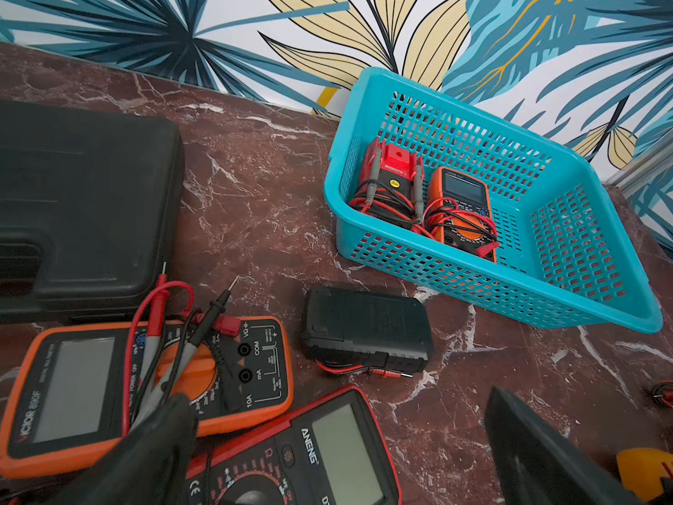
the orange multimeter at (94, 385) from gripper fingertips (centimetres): 19.6
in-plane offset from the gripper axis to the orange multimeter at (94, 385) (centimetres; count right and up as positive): [-16.1, -8.6]
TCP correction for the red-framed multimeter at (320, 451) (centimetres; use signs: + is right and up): [-1.5, -14.6]
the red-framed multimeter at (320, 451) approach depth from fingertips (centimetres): 6.8
